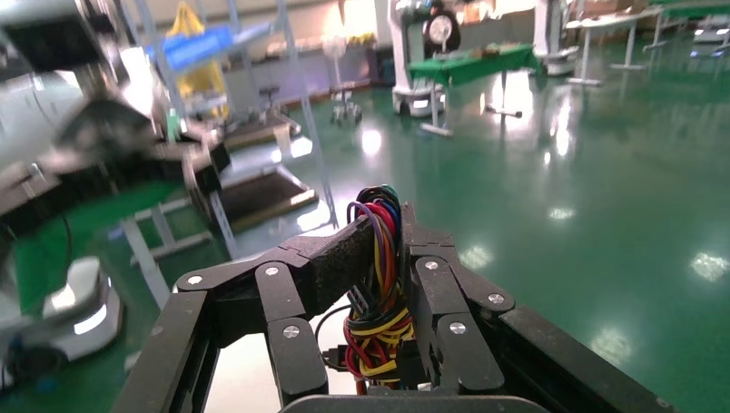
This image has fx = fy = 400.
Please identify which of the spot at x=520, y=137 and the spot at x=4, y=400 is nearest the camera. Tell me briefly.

The spot at x=4, y=400, I think.

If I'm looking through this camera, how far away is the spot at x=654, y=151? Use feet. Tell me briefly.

Close to 9.9ft.

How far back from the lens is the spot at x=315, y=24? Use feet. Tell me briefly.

19.4ft, roughly.

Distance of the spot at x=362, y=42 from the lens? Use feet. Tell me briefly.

Close to 20.2ft.

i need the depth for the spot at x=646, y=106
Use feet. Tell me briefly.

Estimated at 12.8ft.

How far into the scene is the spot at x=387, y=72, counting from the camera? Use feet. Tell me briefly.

I'd estimate 20.8ft.

